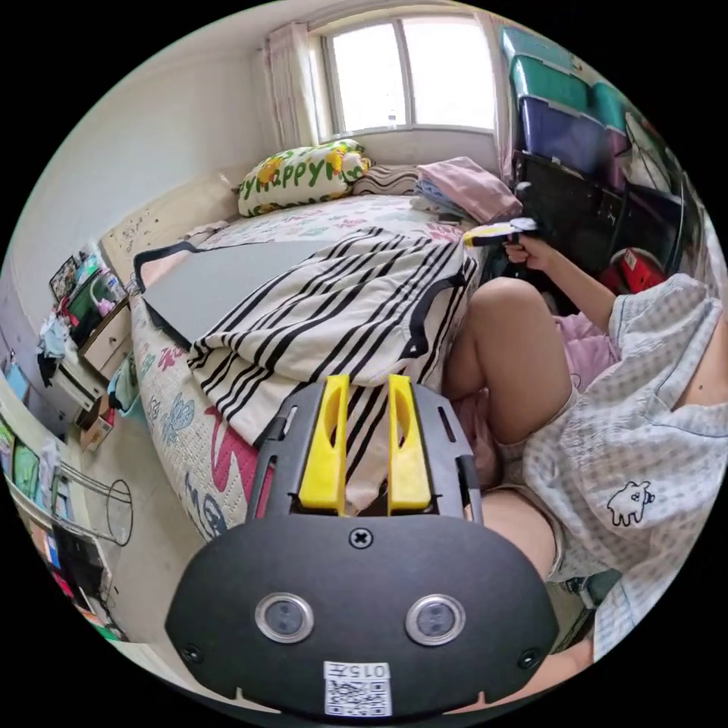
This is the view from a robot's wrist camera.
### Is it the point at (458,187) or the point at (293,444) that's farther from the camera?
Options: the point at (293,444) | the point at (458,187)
the point at (458,187)

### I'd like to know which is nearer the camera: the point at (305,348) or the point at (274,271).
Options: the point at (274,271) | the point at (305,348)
the point at (305,348)

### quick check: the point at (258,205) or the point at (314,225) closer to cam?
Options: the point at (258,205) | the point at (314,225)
the point at (314,225)

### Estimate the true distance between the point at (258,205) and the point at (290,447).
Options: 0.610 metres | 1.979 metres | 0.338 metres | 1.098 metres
1.979 metres

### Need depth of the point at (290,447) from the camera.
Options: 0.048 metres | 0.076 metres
0.076 metres

